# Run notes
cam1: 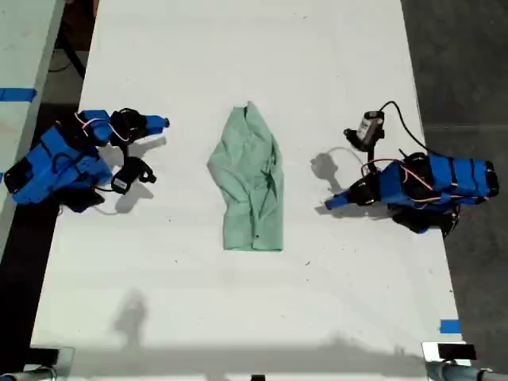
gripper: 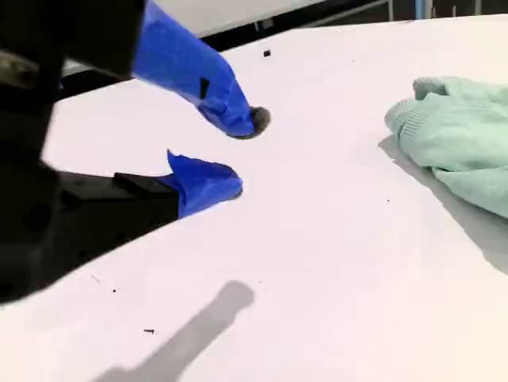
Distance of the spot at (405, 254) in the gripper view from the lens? 14.4 centimetres
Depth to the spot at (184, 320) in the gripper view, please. 14.0 centimetres
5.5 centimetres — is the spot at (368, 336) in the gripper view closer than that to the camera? no
